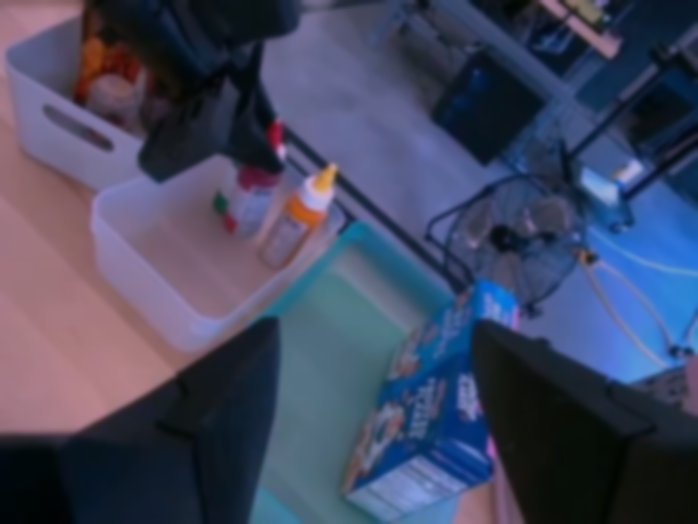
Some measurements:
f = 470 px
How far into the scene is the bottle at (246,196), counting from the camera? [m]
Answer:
Measured from the camera, the bottle at (246,196) is 0.40 m away.
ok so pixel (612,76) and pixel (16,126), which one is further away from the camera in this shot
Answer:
Of pixel (612,76) and pixel (16,126), the one with the larger depth is pixel (612,76).
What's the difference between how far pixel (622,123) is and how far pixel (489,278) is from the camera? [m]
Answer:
In this image, pixel (622,123) is behind pixel (489,278) by roughly 1.72 m.
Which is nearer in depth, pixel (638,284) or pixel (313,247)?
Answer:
In the comparison between pixel (638,284) and pixel (313,247), the closer to the camera is pixel (313,247).
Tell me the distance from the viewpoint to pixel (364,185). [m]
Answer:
The z-distance from the camera to pixel (364,185) is 2.09 m.
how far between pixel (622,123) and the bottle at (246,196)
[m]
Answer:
The segment joining pixel (622,123) and the bottle at (246,196) has a length of 3.82 m.
